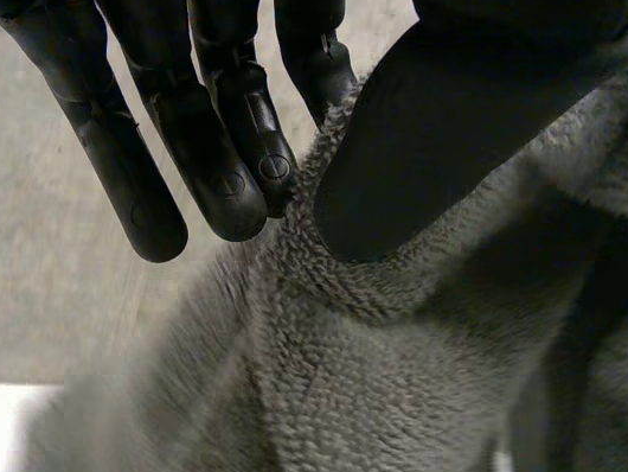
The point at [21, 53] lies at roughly 0.553 metres from the camera.
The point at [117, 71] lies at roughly 0.606 metres from the camera.
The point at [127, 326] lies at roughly 0.658 metres from the camera.
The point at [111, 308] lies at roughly 0.644 metres from the camera.
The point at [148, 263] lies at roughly 0.662 metres from the camera.
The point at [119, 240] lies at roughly 0.637 metres from the camera.
